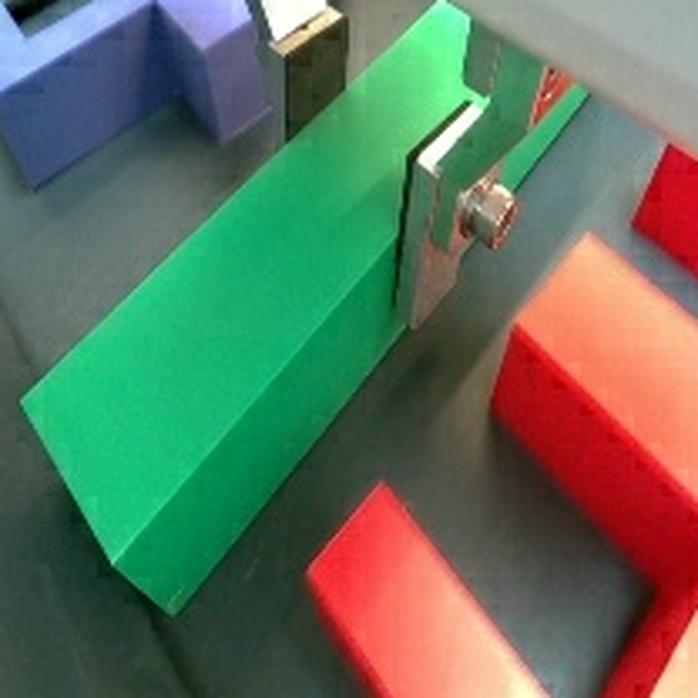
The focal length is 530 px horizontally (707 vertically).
<question>Estimate the camera's range to the spot at (602,672). Answer in mm. Answer in a sentence.</question>
<answer>By my estimate, the spot at (602,672) is 119 millimeters from the camera.</answer>
<question>Distance of the spot at (78,223) relative to the spot at (283,595) (mm)? Answer in a sentence.</question>
<answer>The Euclidean distance from the spot at (283,595) to the spot at (78,223) measures 123 millimeters.</answer>
<question>Give me the range from the camera to the spot at (25,62). Answer in mm. Answer in a sentence.</question>
<answer>The depth of the spot at (25,62) is 170 millimeters.</answer>
